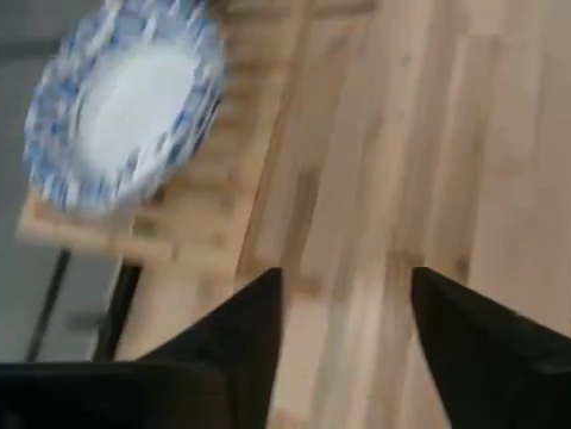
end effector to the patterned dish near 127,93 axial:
253 millimeters
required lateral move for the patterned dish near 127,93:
left
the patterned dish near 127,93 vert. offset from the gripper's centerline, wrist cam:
up by 44 millimeters
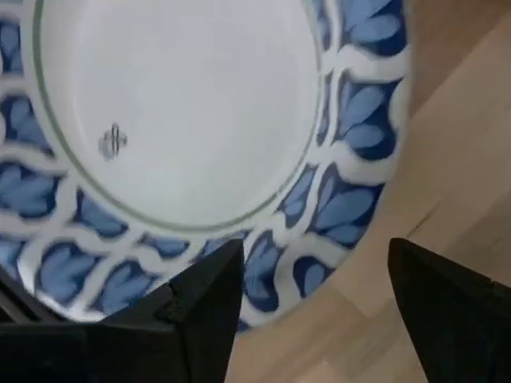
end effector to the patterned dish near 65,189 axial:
47 millimeters
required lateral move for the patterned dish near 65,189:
left
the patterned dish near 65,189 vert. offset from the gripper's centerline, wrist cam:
up by 5 millimeters
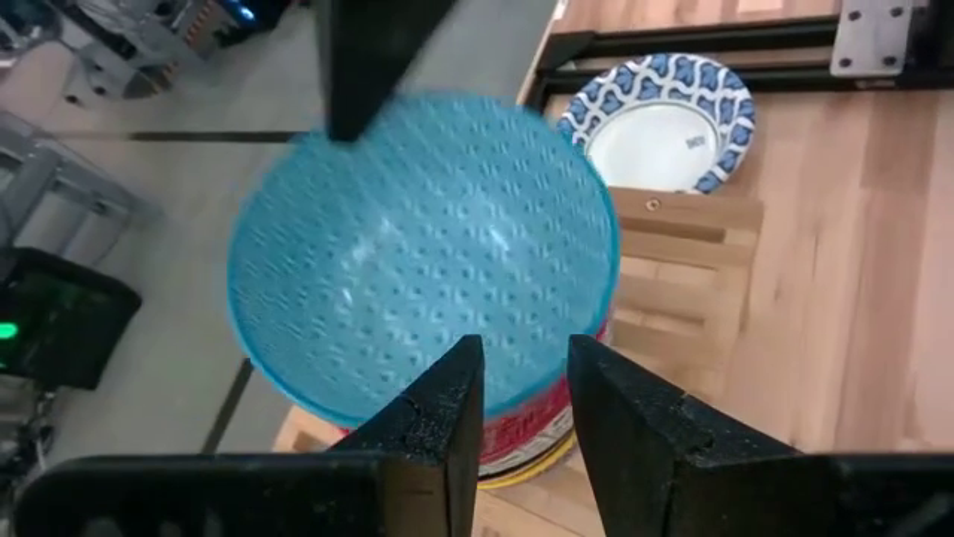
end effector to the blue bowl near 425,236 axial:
83 millimeters
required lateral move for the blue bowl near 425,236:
left
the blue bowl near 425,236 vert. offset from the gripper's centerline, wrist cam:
up by 5 millimeters
